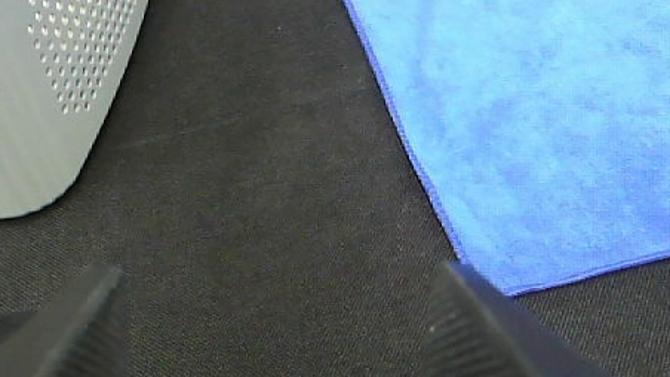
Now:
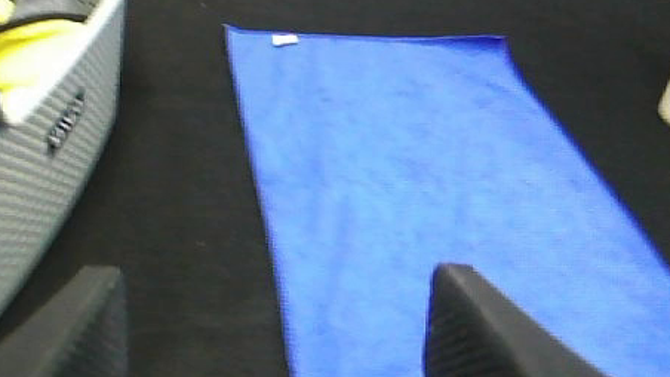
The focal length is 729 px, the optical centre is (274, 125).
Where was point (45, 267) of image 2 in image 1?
[133, 79]
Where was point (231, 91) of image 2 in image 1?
out of view
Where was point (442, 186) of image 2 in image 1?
out of view
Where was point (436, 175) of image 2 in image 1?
out of view
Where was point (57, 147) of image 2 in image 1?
out of view
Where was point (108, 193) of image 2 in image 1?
out of view
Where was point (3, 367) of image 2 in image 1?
on the gripper
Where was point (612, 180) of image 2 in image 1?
out of view
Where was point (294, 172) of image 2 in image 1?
out of view
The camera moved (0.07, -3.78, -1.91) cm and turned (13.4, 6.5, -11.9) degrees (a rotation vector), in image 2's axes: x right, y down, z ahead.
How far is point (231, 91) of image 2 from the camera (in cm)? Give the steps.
Same point in image 1: out of view, so can't triangulate
Depth ≈ 68.9 cm
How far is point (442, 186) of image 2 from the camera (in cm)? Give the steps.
Same point in image 1: out of view, so can't triangulate
Depth ≈ 61.4 cm
